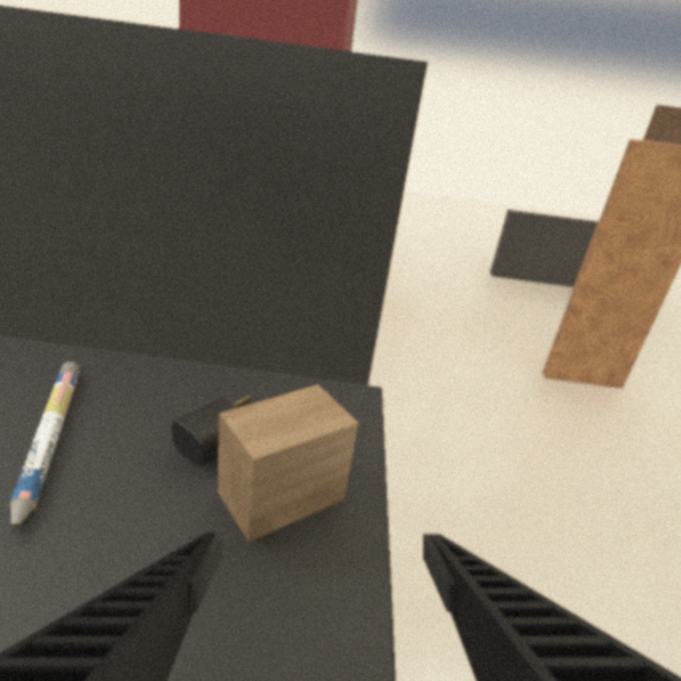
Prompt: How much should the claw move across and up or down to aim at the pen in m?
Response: Left 0.136 m, up 0.012 m

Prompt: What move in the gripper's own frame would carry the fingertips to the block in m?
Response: Left 0.016 m, up 0.015 m, forward 0.053 m

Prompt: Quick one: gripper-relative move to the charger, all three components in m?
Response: Left 0.061 m, up 0.019 m, forward 0.096 m

